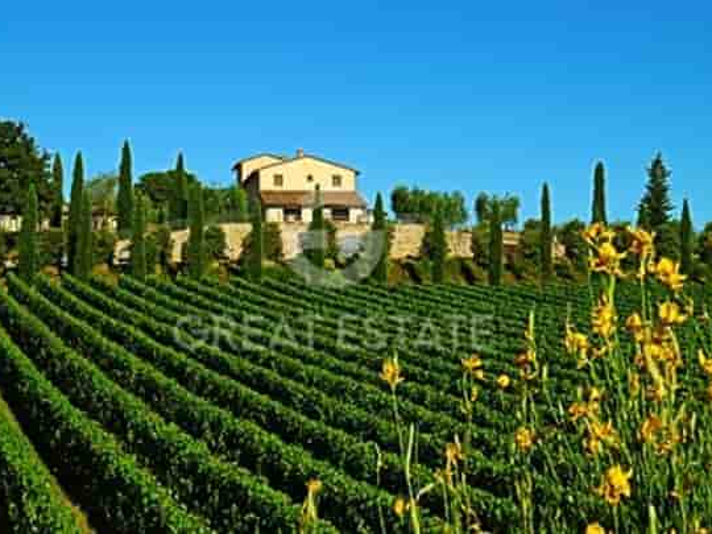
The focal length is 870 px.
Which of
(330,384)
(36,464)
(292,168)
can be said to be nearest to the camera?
(36,464)

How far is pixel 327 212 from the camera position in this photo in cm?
6362

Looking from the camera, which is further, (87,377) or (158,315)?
(158,315)

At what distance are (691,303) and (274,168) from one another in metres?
65.6

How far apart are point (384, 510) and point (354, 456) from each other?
8.02 feet

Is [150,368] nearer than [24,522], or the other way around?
[24,522]

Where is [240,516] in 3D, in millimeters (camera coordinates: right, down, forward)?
(-1313, 2835, 9822)

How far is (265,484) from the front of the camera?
33.8ft

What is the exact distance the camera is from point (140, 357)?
68.2ft

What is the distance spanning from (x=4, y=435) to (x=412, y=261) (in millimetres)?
38350

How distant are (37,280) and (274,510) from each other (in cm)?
3070

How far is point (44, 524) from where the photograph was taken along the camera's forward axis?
8.66 meters

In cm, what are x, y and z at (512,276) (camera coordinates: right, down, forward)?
(873, 52, 4867)

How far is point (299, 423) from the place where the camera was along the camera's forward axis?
13.2m

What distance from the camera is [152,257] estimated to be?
1675 inches

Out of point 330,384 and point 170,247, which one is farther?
point 170,247

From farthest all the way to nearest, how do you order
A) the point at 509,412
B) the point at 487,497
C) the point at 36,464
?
the point at 509,412
the point at 36,464
the point at 487,497

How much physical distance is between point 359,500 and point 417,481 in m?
0.81

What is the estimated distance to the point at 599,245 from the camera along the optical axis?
2347mm

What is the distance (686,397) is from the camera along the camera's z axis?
2629mm

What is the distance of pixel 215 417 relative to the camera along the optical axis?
13528 millimetres

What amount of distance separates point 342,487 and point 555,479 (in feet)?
24.3

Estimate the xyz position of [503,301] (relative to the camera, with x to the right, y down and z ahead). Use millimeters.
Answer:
(6076, 1417, 35972)
